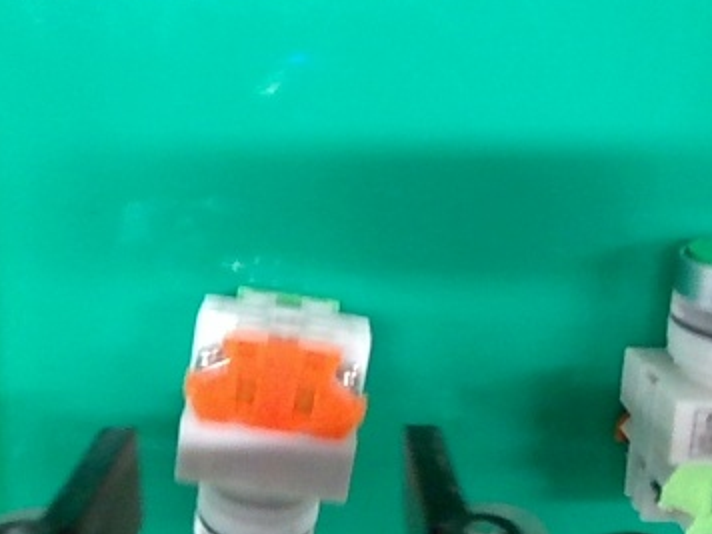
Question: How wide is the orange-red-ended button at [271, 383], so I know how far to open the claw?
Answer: 0.019 meters

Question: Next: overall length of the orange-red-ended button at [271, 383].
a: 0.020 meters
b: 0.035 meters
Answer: b: 0.035 meters

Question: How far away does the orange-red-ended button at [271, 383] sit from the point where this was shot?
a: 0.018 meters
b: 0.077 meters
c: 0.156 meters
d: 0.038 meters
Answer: c: 0.156 meters

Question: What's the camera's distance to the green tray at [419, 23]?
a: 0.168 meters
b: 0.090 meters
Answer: a: 0.168 meters

